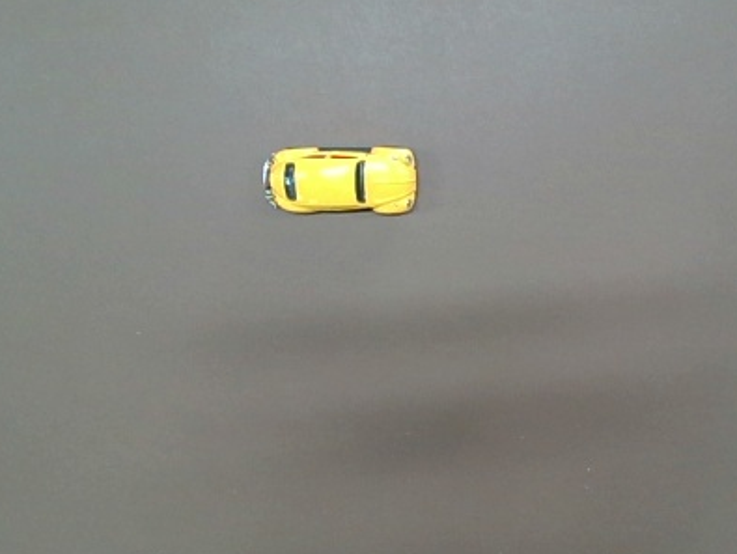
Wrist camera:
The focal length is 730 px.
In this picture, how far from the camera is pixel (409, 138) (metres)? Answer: 0.531
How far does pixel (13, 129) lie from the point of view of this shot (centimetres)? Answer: 56.1
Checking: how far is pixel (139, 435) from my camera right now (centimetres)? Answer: 60.1
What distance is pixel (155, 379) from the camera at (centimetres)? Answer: 59.0
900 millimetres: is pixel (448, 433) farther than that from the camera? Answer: No.
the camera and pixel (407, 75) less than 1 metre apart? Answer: Yes.
